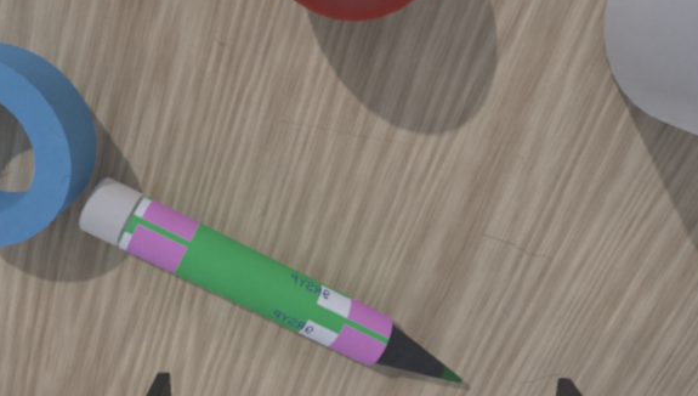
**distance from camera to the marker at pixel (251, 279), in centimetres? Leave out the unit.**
16.3

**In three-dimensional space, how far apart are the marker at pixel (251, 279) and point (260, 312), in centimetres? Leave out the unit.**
1.1

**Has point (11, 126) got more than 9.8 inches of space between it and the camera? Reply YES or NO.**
NO

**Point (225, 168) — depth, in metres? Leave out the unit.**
0.168

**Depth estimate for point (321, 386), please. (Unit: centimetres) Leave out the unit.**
19.3

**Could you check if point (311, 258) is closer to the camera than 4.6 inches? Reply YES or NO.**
NO

